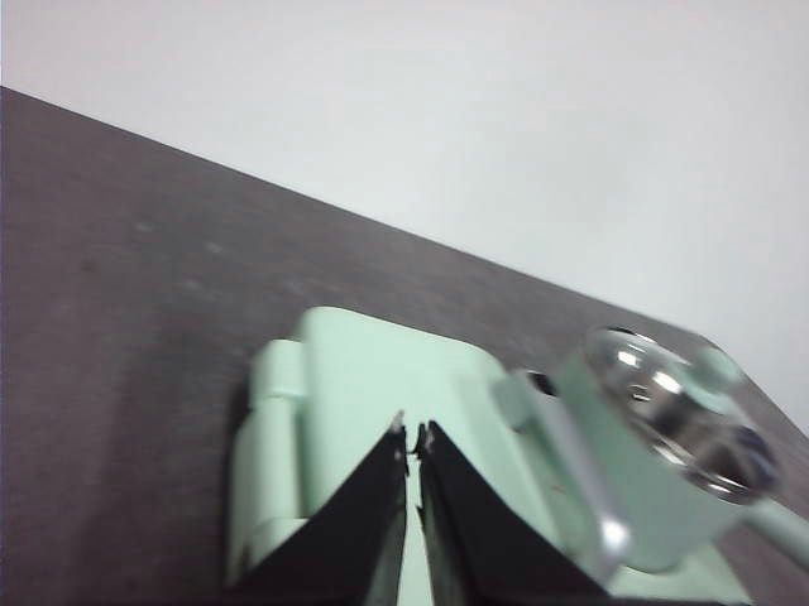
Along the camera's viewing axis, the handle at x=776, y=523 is 40.4 centimeters out.
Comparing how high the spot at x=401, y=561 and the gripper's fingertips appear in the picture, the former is lower.
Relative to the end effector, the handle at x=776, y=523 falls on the right.
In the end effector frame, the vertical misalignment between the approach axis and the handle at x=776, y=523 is 21.5 centimeters down.
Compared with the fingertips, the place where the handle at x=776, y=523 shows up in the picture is lower.
